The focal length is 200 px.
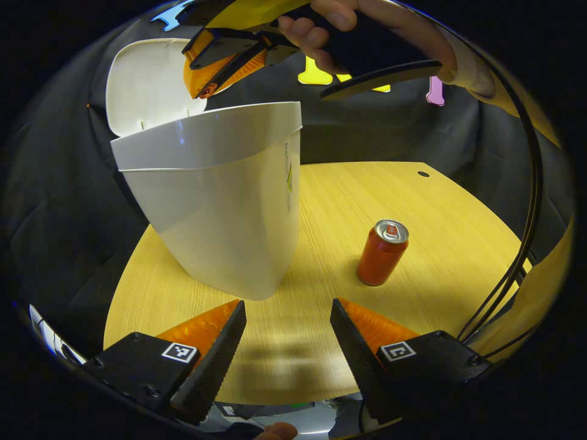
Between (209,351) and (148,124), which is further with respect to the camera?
(148,124)

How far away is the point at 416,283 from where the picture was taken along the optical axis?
279 mm

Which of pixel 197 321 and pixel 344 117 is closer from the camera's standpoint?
pixel 197 321

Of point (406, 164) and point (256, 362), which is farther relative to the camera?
point (406, 164)

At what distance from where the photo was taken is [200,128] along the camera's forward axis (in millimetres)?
104

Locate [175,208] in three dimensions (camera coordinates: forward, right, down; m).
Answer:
(0.158, -0.109, -0.013)

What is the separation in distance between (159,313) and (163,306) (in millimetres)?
17

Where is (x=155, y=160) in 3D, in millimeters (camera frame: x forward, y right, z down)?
(124, -112, -57)

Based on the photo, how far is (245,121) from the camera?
11.7 centimetres

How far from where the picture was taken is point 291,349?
20.6 centimetres

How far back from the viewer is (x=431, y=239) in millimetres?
364

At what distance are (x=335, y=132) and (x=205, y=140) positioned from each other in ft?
1.956

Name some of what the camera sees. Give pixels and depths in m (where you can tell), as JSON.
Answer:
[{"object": "round-edged wooden table", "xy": [452, 201], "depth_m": 0.486}, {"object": "red pop can", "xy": [383, 252], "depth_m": 0.236}, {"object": "white desktop bin", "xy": [220, 208], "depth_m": 0.148}, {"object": "black cable", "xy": [526, 233]}]

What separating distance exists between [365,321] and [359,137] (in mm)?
689

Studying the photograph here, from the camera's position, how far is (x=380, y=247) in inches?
9.32

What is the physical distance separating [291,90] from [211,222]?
0.554 meters

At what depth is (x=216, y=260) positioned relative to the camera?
205 mm

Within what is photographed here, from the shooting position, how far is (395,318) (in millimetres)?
231
